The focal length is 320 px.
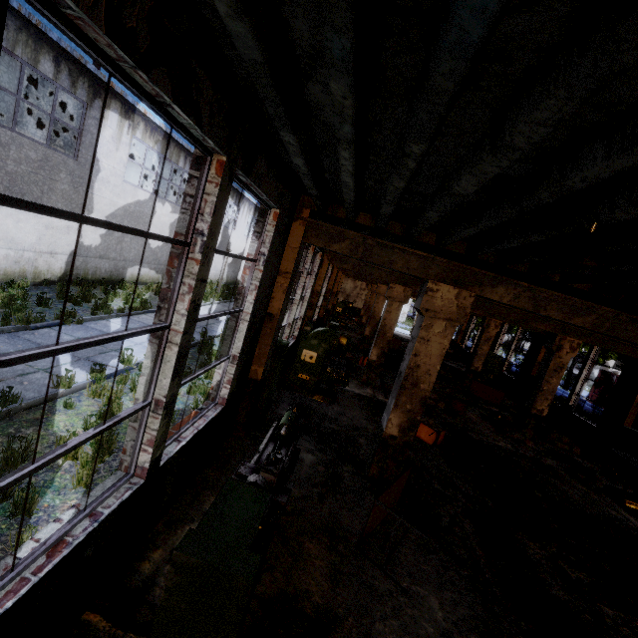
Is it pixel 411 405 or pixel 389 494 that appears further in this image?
pixel 411 405

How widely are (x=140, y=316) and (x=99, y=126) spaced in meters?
7.67

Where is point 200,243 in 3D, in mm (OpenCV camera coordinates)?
(-1057, -673, 2854)

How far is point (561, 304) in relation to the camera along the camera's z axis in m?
5.39

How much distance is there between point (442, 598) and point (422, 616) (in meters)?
0.48

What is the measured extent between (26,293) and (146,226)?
8.00m

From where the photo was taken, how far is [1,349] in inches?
271

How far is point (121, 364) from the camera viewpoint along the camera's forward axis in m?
7.74

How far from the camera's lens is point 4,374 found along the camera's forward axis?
6.06m

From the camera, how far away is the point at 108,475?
4504 millimetres

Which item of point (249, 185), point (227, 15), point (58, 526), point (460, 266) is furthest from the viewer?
point (460, 266)

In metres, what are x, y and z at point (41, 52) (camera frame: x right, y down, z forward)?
(-8.59, -8.25, 9.87)

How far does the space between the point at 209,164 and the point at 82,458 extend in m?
4.24

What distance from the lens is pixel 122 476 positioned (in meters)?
3.14

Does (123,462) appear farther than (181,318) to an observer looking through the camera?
Yes

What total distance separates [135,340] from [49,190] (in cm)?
684

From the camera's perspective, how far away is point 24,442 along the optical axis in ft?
15.2

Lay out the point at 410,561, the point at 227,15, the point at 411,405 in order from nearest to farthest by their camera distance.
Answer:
1. the point at 227,15
2. the point at 410,561
3. the point at 411,405

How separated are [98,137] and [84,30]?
14.8 meters

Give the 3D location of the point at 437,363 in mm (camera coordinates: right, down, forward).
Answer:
(2105, 790, 5684)

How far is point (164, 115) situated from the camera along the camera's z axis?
206 centimetres

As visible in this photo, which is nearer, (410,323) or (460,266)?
(460,266)

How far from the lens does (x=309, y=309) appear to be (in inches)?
469
